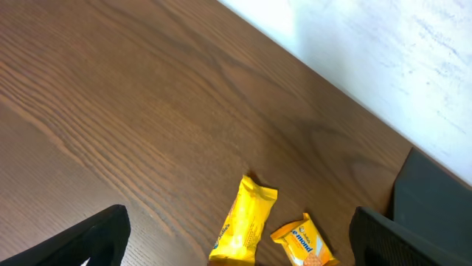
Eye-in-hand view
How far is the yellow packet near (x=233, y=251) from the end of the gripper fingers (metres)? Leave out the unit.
0.245
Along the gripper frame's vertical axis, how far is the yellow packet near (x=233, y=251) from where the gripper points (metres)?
0.202 down
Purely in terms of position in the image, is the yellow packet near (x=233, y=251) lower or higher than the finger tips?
lower
